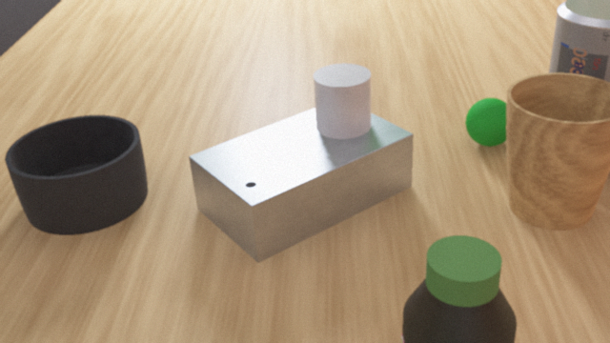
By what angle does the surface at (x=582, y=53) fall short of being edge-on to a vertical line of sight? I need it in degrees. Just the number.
0

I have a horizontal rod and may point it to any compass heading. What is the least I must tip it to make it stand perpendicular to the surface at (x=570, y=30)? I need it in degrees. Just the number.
0

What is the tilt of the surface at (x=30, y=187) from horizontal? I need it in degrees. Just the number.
89

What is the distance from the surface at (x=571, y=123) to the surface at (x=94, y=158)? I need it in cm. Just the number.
36.5

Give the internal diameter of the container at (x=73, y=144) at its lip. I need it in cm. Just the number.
8.9

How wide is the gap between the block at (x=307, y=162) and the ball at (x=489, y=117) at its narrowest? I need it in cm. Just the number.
7.4

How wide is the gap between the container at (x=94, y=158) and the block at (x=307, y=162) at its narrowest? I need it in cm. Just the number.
4.2

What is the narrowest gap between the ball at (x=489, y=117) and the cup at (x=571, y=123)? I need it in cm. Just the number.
4.6

